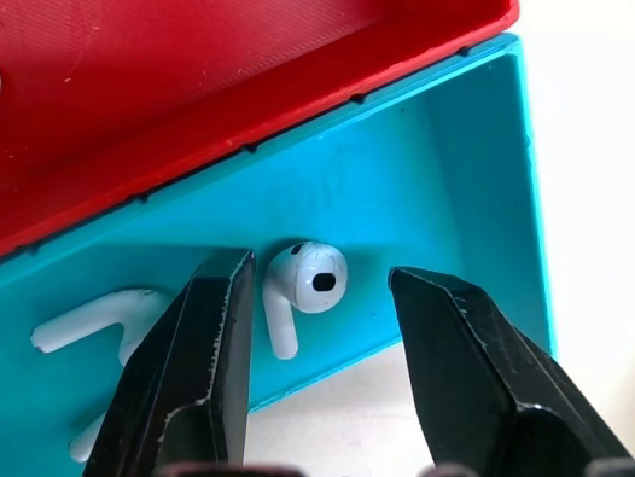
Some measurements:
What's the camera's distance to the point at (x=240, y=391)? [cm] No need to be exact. In this image, the depth of the point at (x=240, y=391) is roughly 8 centimetres.
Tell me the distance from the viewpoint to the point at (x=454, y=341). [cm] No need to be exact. Measured from the camera, the point at (x=454, y=341) is 8 centimetres away.
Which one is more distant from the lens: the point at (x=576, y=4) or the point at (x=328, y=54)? From the camera's viewpoint, the farther of the point at (x=576, y=4) and the point at (x=328, y=54) is the point at (x=576, y=4).
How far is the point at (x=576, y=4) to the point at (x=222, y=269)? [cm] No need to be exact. The point at (x=576, y=4) and the point at (x=222, y=269) sit about 9 centimetres from each other.
